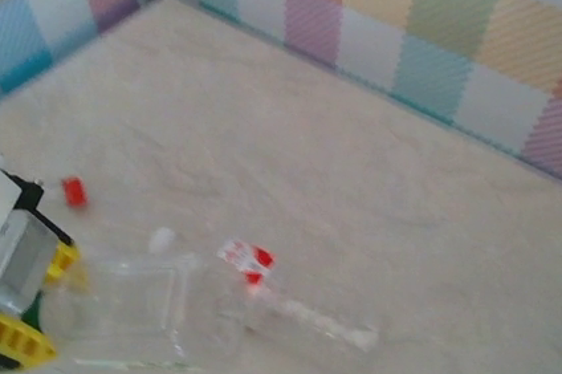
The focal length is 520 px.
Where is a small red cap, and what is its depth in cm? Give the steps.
Position in the image: (72, 187)
Opposite edges: (71, 176), (78, 209)
Apparent size = √((78 − 71)² + (209 − 176)²) = 34 px
Actual size ≈ 3.5 cm
Depth = focal length × actual size ÷ apparent size = 520 × 3.5 ÷ 34 = 53.5 cm
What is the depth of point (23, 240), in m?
0.229
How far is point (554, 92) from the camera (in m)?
0.534
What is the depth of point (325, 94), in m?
0.658
